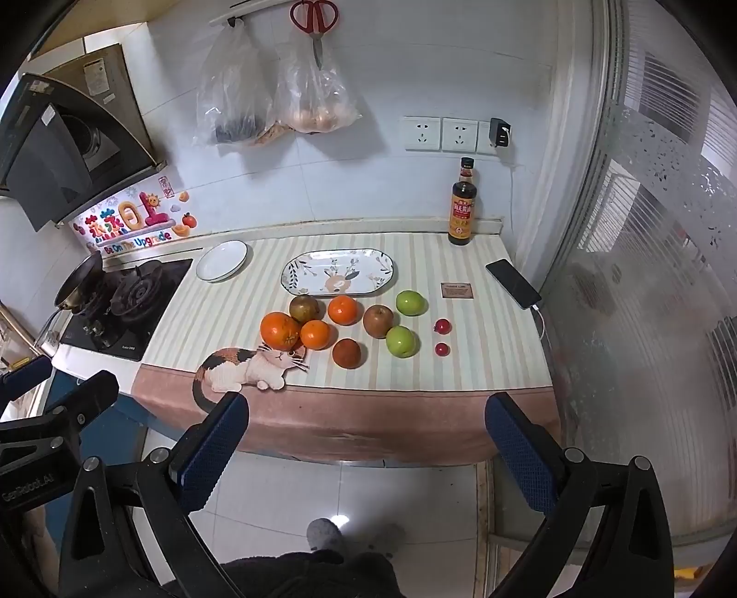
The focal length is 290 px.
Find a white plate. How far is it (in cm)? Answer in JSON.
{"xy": [221, 262], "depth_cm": 78.6}
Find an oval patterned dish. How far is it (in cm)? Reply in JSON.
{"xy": [331, 273], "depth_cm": 70.9}
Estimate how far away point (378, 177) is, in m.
0.68
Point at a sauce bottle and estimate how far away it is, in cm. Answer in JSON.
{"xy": [464, 190], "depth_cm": 62.4}
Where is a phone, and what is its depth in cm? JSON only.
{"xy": [502, 271], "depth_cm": 66.5}
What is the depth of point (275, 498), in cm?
101.1
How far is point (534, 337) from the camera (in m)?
0.55
